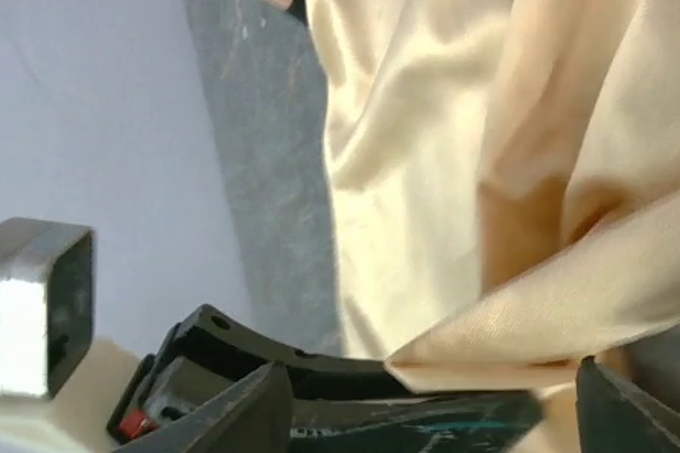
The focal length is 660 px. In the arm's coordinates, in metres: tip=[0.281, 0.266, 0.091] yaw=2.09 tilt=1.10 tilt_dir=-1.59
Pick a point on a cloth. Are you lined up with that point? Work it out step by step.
Cloth: pixel (645, 114)
Spot straight below the gripper: (591, 329)
Offset right in the image: about -0.018 m, after correcting for the viewing angle (in raw pixels, the point is right of the landing spot)
Offset up in the image: about 0.049 m
Image right, in the arm's axes = (cos(yaw), sin(yaw)) = (cos(2.09), sin(2.09)) = (-0.496, 0.868)
Image up, in the arm's axes = (-sin(yaw), cos(yaw)) = (-0.868, -0.496)
Move = offset right * image right + offset up * image up = -0.018 * (-0.496, 0.868) + 0.049 * (-0.868, -0.496) = (-0.034, -0.040) m
Target = tip + move = (0.281, 0.266) + (-0.034, -0.040) = (0.247, 0.226) m
Distance to move = sqrt((-0.034)^2 + (-0.040)^2) = 0.052 m
Lined up (within 0.02 m)? 0.052 >= 0.02, so no
